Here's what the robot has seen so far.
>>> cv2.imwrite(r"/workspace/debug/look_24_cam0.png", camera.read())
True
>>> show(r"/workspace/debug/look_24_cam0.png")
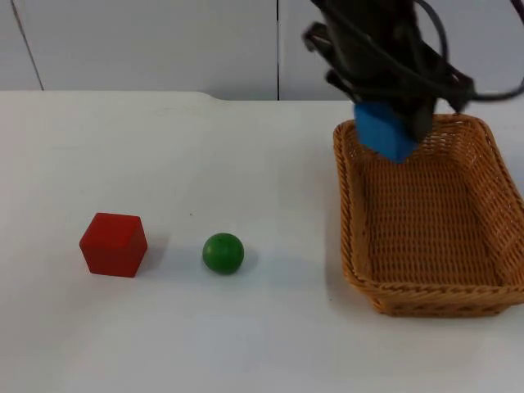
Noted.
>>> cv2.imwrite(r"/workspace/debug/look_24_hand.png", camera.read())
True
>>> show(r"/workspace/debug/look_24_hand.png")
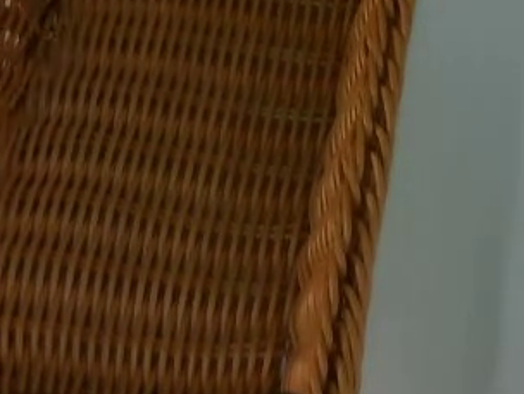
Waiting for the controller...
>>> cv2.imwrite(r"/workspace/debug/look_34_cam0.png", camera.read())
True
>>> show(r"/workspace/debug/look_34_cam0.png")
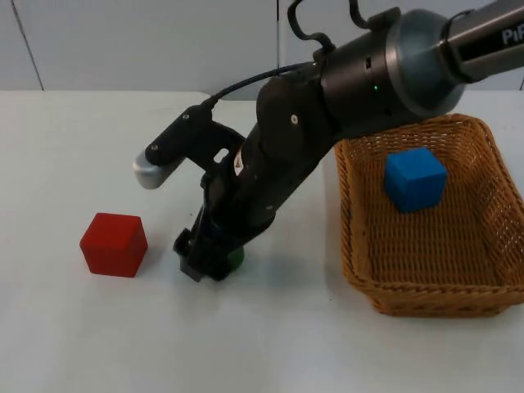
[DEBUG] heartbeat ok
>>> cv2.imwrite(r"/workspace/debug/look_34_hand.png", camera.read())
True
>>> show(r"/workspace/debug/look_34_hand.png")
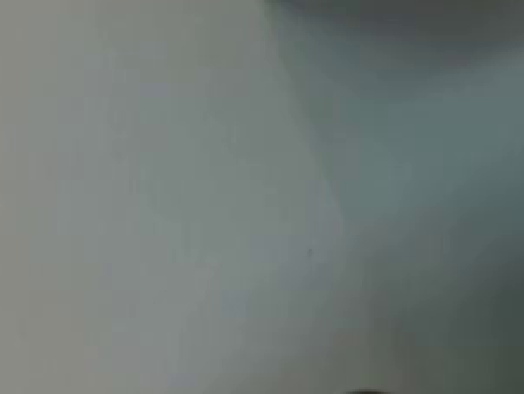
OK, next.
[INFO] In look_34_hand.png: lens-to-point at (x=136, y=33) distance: 15.5 centimeters
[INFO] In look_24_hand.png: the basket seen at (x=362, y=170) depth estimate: 34.9 centimeters
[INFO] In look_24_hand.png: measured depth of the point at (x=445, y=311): 39.3 centimeters
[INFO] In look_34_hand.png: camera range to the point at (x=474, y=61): 15.5 centimeters
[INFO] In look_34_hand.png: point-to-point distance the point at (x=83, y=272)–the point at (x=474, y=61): 6.5 centimeters
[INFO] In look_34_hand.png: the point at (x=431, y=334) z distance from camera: 14.9 centimeters
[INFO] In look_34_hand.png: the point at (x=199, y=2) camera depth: 15.6 centimeters
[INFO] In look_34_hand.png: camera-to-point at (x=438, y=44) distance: 15.5 centimeters
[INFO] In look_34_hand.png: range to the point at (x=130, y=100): 15.4 centimeters
